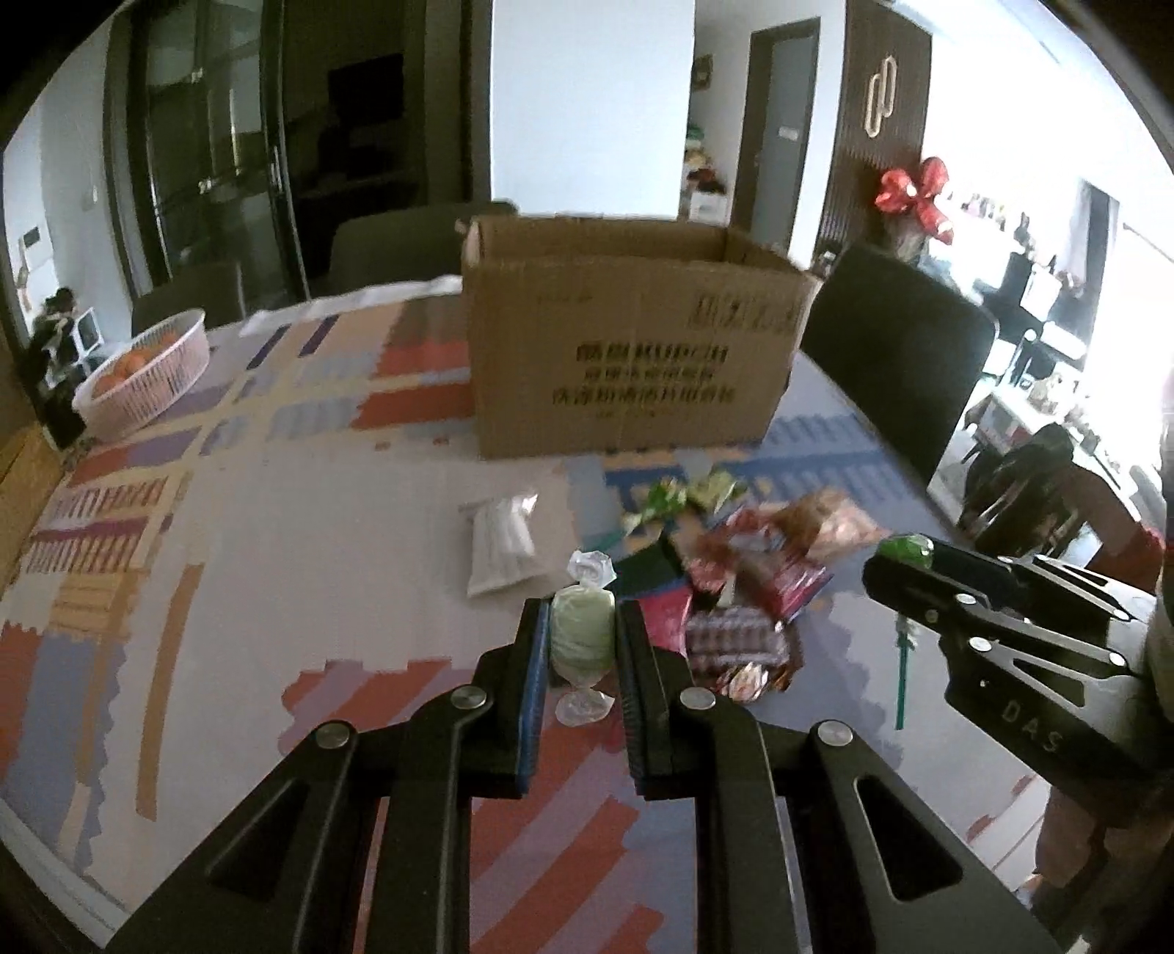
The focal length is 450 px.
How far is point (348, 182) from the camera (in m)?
1.155
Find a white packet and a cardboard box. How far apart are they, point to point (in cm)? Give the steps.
White packet: pixel (503, 544), depth ≈ 24.6 cm
Cardboard box: pixel (613, 332), depth ≈ 26.3 cm
Difference in the image plane ≈ 14.2 cm
Depth difference = 26.3 - 24.6 = 1.7 cm
Straight-line distance = sqrt(difference in the image plane^2 + depth difference^2) = sqrt(14.2^2 + 1.7^2) = 14.3 cm
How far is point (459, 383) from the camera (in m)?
0.408
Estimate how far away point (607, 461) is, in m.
0.334
